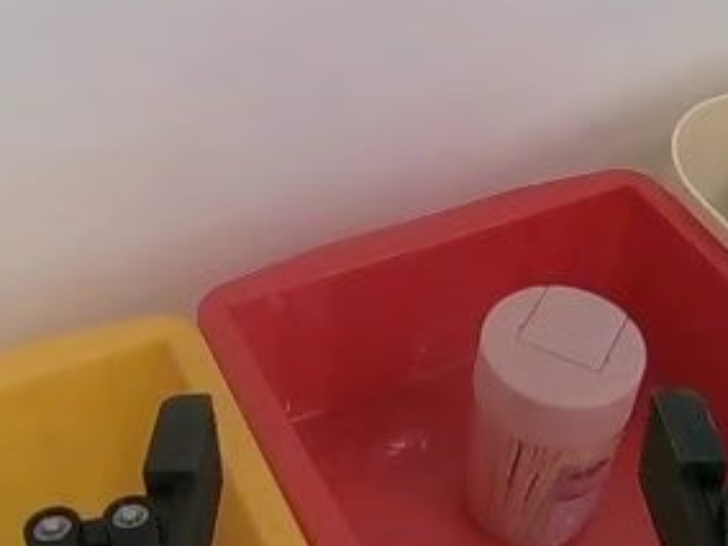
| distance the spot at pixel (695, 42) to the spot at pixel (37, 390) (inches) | 12 |
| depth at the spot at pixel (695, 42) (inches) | 17 |
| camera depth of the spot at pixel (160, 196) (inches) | 13 |
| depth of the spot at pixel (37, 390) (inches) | 12 |
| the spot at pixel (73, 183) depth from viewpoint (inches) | 12 |
